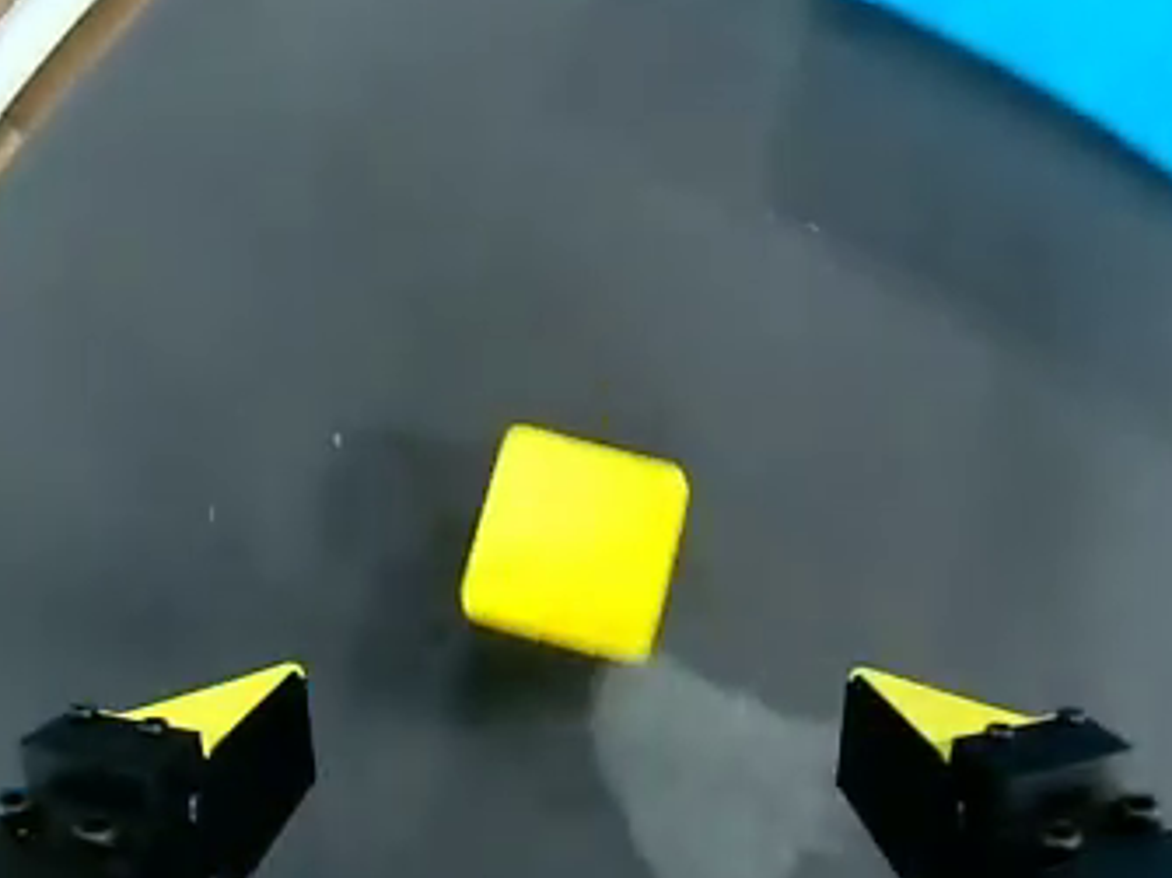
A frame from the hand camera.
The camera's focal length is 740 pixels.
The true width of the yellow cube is 3 cm.
